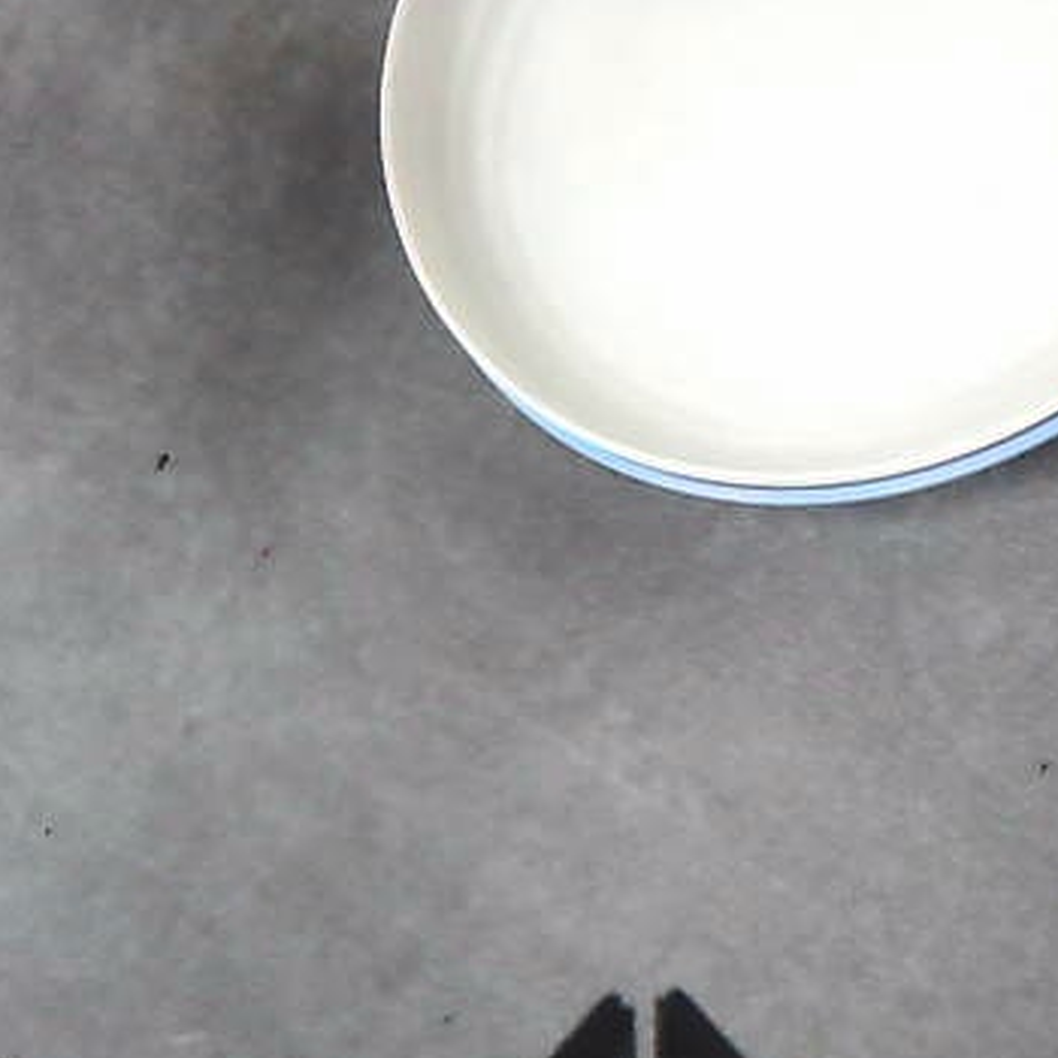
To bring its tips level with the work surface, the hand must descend 0.160 metres.
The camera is 0.281 metres above the work surface.
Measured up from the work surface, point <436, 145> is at 0.023 metres.
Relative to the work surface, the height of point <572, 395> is 0.020 metres.
